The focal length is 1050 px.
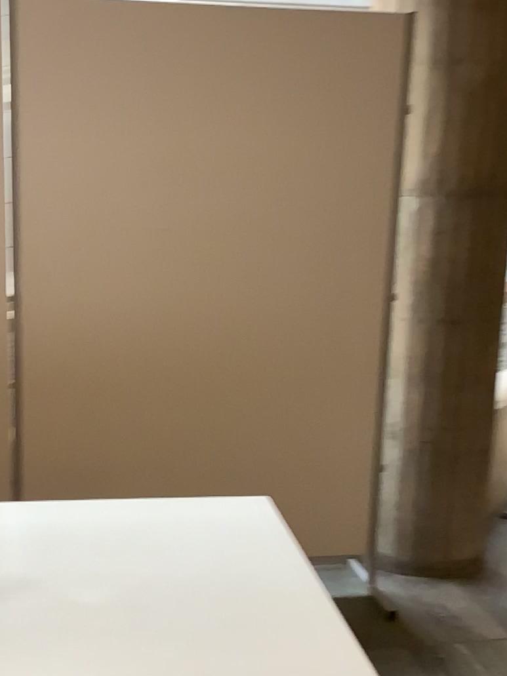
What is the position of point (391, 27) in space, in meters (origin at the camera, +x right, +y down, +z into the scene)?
(0.43, -0.97, 3.31)

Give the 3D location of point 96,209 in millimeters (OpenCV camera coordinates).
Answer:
(-481, -394, 3193)

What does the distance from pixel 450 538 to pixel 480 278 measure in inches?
37.6

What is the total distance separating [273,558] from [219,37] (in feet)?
5.66

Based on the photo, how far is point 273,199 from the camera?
332 cm

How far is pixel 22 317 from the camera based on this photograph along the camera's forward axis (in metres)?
3.21

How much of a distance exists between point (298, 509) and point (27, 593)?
177 centimetres

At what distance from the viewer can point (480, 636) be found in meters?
3.35

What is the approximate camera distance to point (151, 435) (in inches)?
133

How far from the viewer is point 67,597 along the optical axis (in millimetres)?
1875

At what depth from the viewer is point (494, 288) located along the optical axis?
367 cm

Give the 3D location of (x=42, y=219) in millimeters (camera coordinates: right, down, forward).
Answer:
(-642, -361, 3162)

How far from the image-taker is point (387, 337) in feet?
11.8

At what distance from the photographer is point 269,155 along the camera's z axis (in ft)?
10.8

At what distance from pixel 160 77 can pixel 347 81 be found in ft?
1.94

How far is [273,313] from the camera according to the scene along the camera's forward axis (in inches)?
134

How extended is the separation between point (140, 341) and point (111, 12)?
1002mm
